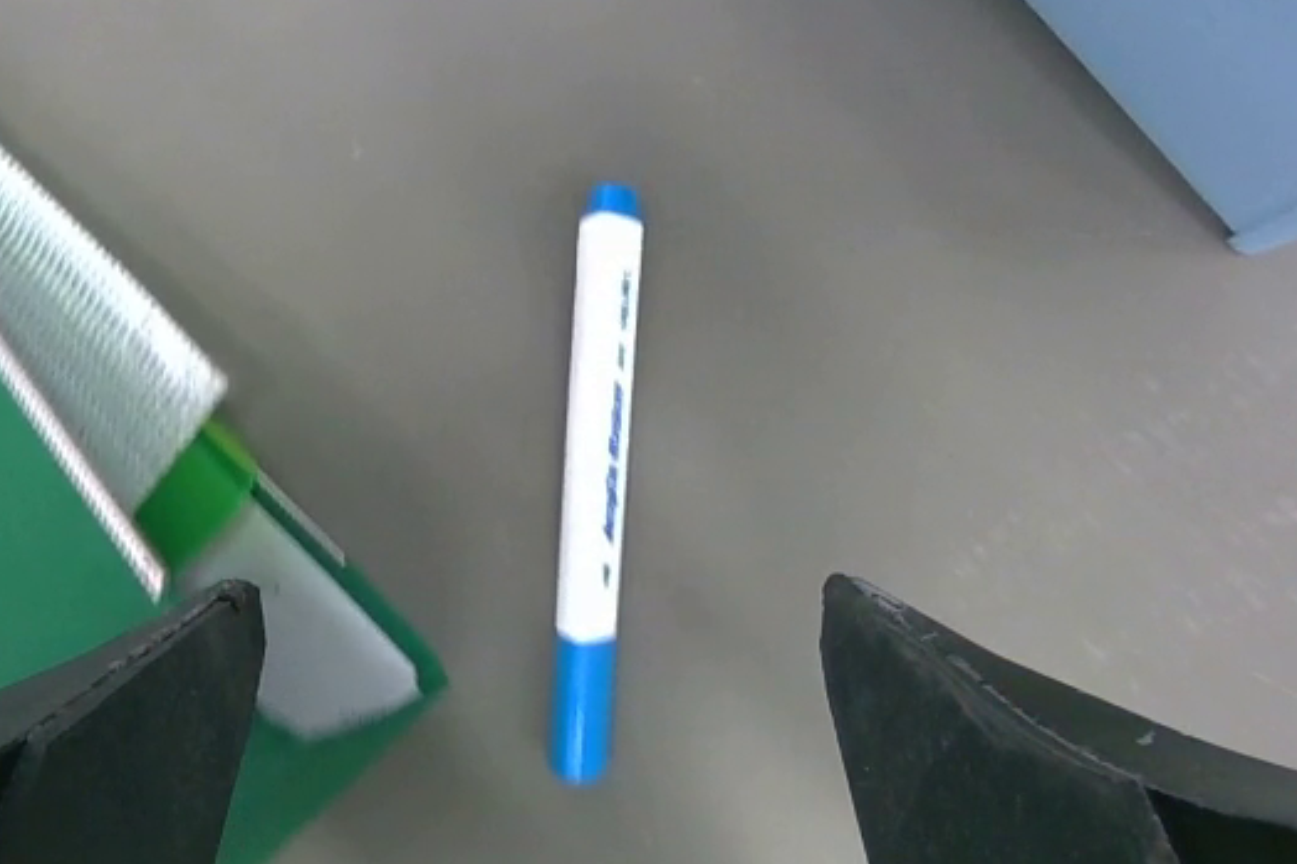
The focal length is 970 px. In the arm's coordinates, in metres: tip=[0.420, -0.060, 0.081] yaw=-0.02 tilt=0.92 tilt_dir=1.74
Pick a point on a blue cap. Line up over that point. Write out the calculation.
Blue cap: pixel (585, 664)
Going straight down, the gripper lands at: (598, 578)
Error right in the picture ≈ -0.003 m
Error up in the picture ≈ -0.018 m
Picture right, in the arm's axes = (cos(yaw), sin(yaw)) = (cos(-0.02), sin(-0.02)) = (1.000, -0.020)
Picture up, in the arm's axes = (-sin(yaw), cos(yaw)) = (0.020, 1.000)
Move = error right * picture right + error up * picture up = -0.003 * (1.000, -0.020) + (-0.018) * (0.020, 1.000) = (-0.003, -0.018) m
New position = tip + move = (0.420, -0.060) + (-0.003, -0.018) = (0.417, -0.078) m
Distance to move = sqrt((-0.003)^2 + (-0.018)^2) = 0.018 m
Lined up before the move (within 0.02 m)? 0.018 < 0.02, so yes
